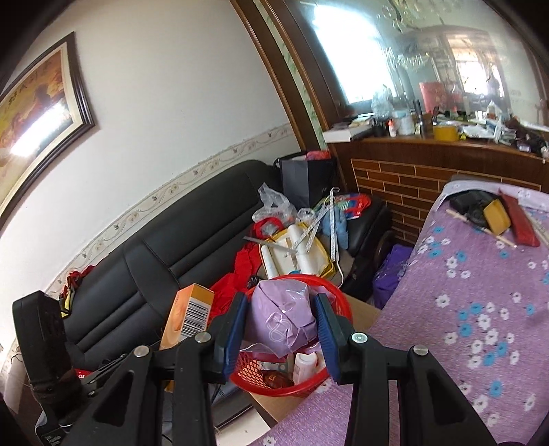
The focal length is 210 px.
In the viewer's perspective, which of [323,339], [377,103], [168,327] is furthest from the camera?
[377,103]

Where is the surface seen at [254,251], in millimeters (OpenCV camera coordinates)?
(-109, 44, 1001)

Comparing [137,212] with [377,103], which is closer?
[377,103]

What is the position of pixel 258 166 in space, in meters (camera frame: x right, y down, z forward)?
(-0.112, -0.446, 1.170)

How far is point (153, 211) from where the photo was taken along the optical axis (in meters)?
1.074

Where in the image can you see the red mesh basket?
(309, 377)

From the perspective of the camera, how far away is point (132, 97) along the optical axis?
806mm

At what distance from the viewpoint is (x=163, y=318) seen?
88.8 cm

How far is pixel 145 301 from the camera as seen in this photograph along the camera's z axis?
0.873 m

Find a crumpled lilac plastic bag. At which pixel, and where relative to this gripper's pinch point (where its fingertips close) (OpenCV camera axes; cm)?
[283,319], offset (0.2, 0.2, -2.8)

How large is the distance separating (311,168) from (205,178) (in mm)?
650

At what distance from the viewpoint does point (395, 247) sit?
98.1 cm

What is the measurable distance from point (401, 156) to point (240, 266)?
0.895 meters

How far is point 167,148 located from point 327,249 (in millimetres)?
1054

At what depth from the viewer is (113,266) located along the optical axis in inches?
32.71

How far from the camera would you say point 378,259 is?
919mm

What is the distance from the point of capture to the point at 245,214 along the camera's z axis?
112.5cm

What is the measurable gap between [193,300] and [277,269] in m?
0.688

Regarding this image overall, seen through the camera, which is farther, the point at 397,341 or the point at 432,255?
the point at 432,255
